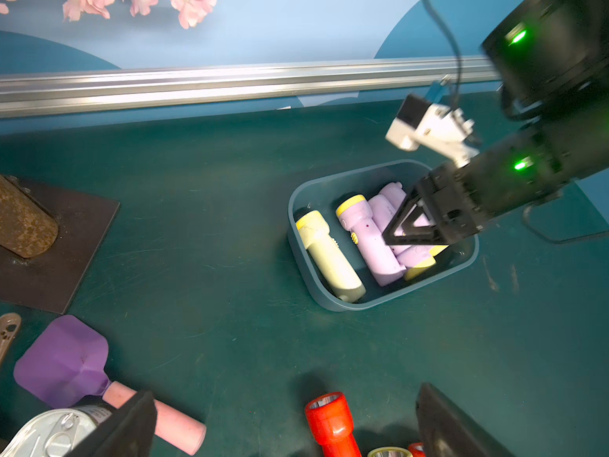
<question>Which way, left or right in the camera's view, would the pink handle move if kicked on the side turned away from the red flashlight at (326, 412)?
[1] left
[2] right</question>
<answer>2</answer>
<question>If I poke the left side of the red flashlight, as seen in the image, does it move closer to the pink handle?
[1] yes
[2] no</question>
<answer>2</answer>
